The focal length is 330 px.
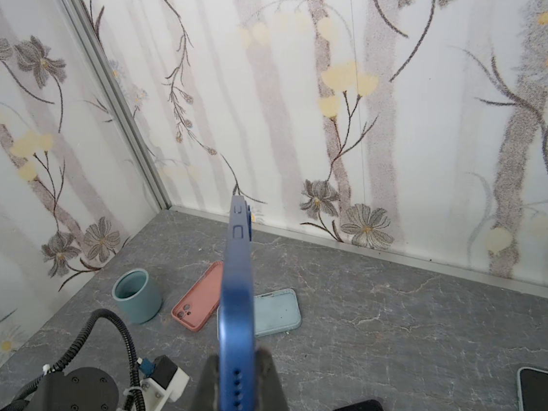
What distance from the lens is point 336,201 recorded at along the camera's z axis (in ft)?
2.28

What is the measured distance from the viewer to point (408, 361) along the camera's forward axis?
51.3 cm

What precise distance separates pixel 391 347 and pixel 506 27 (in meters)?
0.43

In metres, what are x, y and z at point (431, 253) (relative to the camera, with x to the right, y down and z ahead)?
(0.287, 0.082, 0.656)

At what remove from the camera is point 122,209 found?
0.89 metres

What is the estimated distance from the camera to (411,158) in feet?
1.88

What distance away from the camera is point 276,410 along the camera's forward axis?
2.95 inches

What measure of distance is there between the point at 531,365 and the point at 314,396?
0.930 ft

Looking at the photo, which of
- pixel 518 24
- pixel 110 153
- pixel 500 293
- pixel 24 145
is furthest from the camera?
pixel 110 153

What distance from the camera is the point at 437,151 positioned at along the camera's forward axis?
547 millimetres

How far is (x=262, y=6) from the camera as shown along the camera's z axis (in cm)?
52.7

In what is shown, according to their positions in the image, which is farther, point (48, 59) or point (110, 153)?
point (110, 153)

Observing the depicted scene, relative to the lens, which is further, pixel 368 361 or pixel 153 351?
pixel 153 351

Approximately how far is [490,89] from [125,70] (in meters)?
0.72

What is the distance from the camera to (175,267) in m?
0.76

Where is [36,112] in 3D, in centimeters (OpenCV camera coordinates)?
(-52.0, -18.9, 65.9)

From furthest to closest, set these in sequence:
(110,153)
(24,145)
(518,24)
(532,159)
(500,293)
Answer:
(110,153), (24,145), (500,293), (532,159), (518,24)

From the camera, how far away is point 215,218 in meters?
0.87

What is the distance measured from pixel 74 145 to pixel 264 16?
0.53 meters

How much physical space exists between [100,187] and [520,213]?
86.8 cm

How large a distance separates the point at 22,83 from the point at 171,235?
0.46 m

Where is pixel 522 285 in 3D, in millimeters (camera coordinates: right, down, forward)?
(384, 117, 574)

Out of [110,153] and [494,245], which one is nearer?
[494,245]
